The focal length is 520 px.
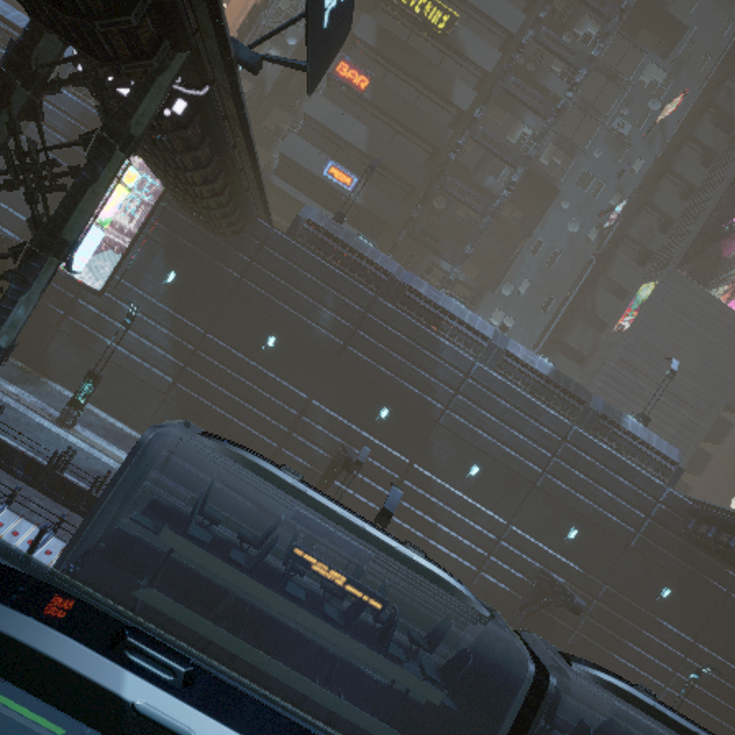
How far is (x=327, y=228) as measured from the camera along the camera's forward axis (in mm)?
26394

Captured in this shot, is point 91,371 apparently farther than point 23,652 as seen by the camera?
Yes

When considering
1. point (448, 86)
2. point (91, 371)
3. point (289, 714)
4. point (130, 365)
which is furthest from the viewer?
point (448, 86)

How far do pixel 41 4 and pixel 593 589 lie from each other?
30.8 m

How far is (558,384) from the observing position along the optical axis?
2767 cm

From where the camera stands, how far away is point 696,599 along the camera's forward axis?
28132 mm

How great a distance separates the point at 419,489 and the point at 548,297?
69.2 ft

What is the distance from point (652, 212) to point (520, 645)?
42308 millimetres

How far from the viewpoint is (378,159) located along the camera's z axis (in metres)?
29.6

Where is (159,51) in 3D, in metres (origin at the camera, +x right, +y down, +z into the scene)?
(-4.26, -6.40, 10.87)

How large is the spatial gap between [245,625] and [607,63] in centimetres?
4561

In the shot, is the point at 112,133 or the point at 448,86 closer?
the point at 112,133

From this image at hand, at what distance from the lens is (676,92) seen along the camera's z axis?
4146cm

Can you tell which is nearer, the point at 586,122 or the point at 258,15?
the point at 258,15

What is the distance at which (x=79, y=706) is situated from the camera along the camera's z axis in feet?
8.42

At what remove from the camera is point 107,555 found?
1037cm

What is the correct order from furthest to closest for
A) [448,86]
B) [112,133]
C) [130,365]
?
[448,86]
[130,365]
[112,133]

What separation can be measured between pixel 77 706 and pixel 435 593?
26.4m

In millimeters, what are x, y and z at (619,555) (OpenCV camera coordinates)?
(13038, 9878, 27662)

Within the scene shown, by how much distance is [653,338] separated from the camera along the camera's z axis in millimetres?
39614

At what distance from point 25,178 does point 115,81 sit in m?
3.30

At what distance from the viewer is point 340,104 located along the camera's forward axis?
35.9m

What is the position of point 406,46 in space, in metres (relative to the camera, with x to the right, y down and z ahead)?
(2.39, -20.95, 36.12)
